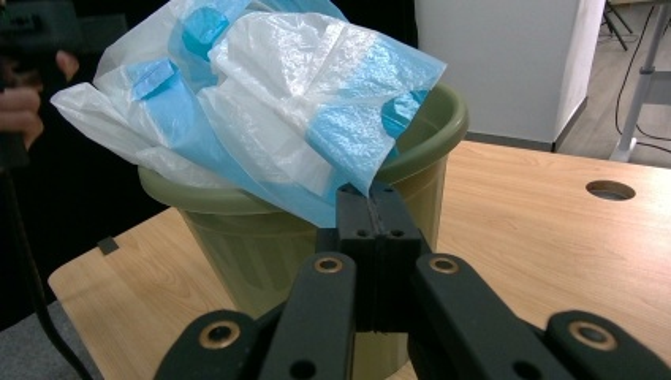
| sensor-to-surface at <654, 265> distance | 323 mm. |
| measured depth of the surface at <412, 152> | 168 mm. |
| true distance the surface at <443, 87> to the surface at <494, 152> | 368 mm. |
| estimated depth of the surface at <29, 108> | 264 mm. |
